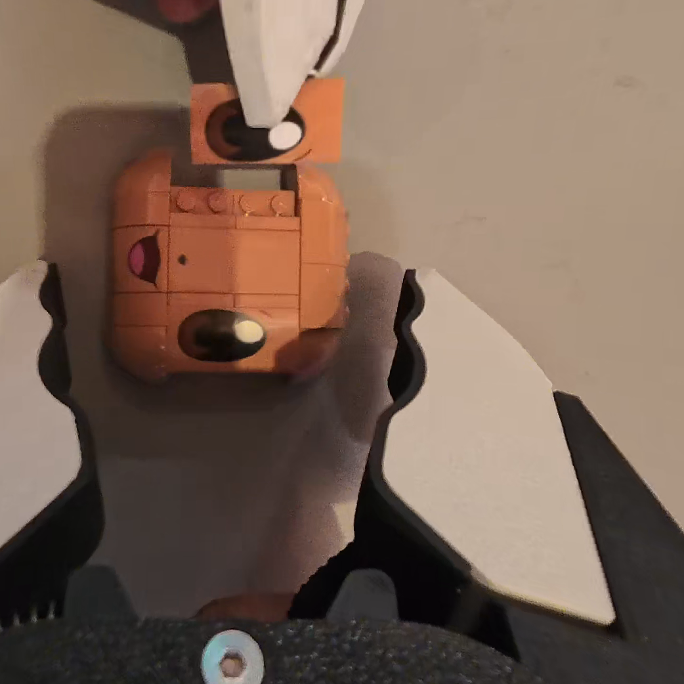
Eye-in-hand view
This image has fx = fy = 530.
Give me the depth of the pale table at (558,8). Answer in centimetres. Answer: It's 17.4 cm away.
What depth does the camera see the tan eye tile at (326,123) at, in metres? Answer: It's about 0.107 m away.
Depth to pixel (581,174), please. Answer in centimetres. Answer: Approximately 17.8 cm.
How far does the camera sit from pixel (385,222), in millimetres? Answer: Pixel (385,222) sits about 160 mm away.
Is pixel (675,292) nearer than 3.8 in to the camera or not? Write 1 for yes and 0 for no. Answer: 0
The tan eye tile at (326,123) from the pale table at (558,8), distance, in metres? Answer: It's about 0.114 m.
